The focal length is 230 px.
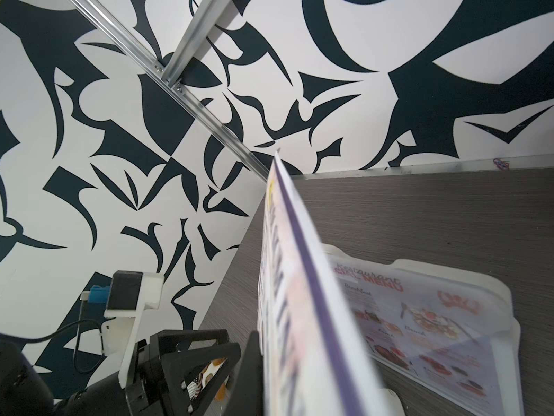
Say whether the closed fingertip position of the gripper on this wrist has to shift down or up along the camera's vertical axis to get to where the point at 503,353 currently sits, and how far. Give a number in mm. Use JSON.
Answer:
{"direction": "down", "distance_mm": 36}

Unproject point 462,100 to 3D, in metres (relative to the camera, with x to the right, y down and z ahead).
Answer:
(0.266, -0.143, 0.342)

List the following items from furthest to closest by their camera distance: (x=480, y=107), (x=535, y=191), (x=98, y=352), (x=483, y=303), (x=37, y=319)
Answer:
(x=98, y=352) > (x=37, y=319) > (x=480, y=107) > (x=535, y=191) > (x=483, y=303)

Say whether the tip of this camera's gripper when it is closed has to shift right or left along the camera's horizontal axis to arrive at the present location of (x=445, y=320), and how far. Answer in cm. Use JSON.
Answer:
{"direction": "right", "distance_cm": 12.2}

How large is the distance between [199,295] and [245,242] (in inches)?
8.29

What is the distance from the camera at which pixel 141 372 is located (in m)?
0.21

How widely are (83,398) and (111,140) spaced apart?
523 mm

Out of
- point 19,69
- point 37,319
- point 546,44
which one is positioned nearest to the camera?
point 546,44

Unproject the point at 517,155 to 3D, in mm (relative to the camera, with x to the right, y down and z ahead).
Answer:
(362, -73, 361)

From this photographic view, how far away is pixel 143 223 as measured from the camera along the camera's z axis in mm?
606

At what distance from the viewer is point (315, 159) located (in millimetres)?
630

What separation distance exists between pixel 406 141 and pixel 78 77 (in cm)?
70.7

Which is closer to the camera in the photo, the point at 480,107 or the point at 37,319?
the point at 480,107

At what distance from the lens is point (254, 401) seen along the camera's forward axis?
0.203 feet

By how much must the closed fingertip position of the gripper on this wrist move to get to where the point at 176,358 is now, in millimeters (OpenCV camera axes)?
(-90, 77, 114)

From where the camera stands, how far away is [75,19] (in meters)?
0.50

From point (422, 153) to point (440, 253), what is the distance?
190 mm

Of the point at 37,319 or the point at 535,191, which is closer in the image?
the point at 535,191

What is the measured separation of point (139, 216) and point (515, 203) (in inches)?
28.90

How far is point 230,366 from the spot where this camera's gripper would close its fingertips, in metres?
0.18

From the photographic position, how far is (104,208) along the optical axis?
1.811 ft

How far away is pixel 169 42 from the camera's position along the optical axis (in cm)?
50.7

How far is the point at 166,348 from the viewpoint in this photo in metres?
0.25

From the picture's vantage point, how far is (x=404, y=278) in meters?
0.17

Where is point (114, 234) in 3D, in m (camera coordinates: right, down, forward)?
(-0.406, 0.062, 0.568)

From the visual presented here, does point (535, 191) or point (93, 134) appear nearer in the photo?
point (535, 191)

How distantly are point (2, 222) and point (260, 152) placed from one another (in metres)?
0.60
